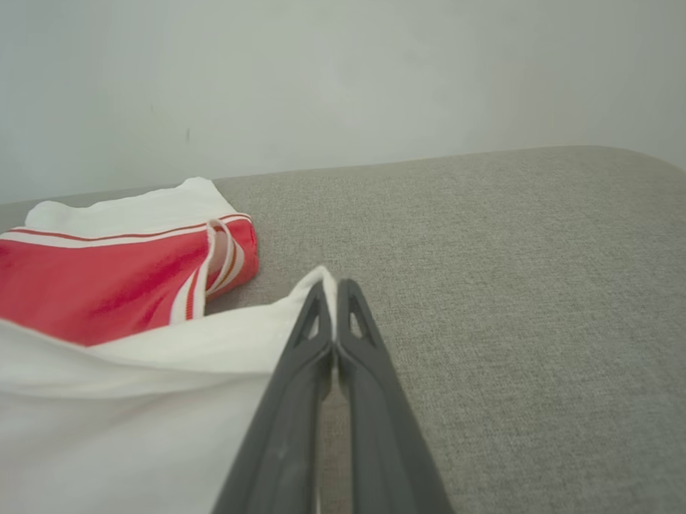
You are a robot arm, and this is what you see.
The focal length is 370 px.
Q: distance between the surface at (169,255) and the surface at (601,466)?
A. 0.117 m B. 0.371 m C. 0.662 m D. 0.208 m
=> D
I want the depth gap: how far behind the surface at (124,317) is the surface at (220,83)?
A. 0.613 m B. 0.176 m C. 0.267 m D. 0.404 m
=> C
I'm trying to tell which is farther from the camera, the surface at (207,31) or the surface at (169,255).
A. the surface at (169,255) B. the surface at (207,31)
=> B
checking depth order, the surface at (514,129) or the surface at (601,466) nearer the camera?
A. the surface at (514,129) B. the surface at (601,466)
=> B
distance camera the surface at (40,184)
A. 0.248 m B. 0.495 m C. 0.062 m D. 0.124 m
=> B
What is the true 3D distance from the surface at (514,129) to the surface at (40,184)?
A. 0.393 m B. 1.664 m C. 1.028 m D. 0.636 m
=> D
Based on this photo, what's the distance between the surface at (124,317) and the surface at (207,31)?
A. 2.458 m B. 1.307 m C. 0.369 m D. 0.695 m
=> C
